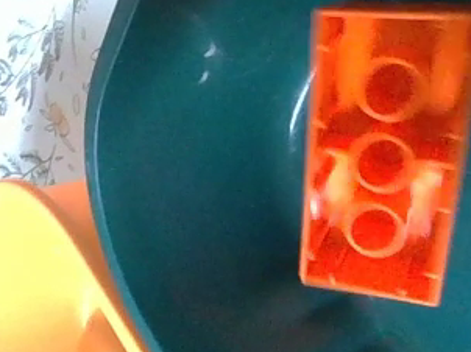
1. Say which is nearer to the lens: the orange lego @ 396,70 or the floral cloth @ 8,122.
orange lego
